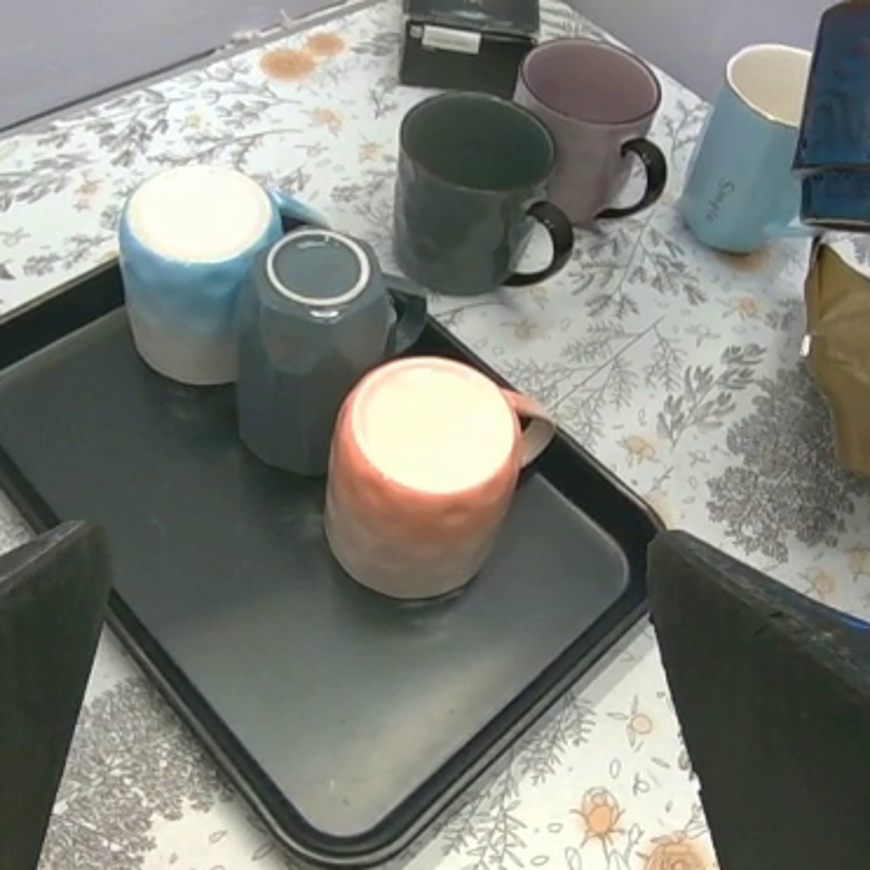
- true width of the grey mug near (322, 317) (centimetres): 6.4
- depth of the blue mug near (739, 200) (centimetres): 56.8
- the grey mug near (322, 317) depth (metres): 0.402
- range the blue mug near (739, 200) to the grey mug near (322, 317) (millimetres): 313
